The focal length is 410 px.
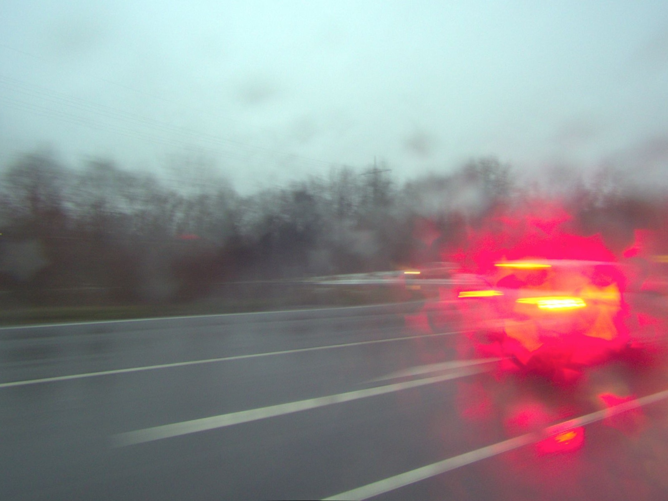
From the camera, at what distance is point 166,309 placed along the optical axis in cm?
890

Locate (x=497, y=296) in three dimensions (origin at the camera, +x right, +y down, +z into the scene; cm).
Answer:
(234, 63, 602)

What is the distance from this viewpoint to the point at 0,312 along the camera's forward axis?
8216mm

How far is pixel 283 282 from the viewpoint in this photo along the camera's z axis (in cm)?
1754

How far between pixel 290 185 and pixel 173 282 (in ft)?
106

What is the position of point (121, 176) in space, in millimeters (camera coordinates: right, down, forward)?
(-12152, -4061, 22894)

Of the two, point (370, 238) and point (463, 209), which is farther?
point (463, 209)

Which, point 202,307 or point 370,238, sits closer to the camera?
point 202,307

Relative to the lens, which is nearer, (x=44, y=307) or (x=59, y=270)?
(x=44, y=307)

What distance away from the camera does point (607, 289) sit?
6121mm

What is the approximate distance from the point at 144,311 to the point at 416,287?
10.9 meters

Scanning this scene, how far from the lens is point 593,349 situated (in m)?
5.97

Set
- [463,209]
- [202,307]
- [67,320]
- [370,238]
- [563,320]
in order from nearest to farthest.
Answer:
[563,320] < [67,320] < [202,307] < [370,238] < [463,209]

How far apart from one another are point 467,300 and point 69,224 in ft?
44.9

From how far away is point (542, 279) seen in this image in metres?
5.67

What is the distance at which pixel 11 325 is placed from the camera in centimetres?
741

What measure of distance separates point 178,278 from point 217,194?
10.5 metres

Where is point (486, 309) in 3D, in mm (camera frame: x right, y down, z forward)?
(2218, 836, 6121)

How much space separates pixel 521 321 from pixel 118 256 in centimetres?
1519

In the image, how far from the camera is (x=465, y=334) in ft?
20.3

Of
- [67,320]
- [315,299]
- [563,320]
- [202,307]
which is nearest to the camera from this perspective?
[563,320]

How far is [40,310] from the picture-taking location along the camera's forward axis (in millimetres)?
8722

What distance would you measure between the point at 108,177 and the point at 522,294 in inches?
781
